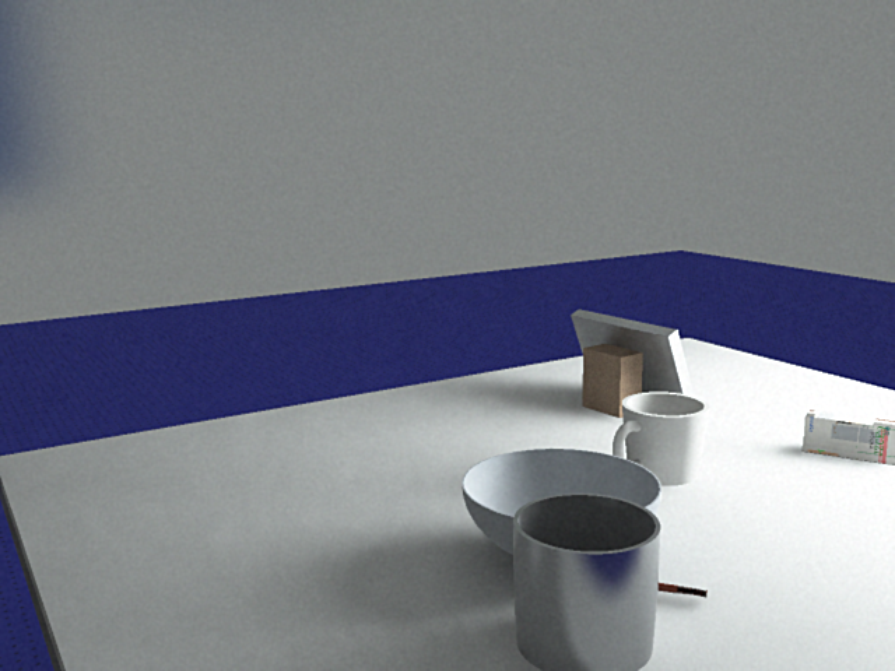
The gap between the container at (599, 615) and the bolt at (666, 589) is 3.6 cm.
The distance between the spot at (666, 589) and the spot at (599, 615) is 12.5 cm.
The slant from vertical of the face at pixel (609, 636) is 2°.
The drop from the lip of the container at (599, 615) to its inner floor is 8.1 cm.
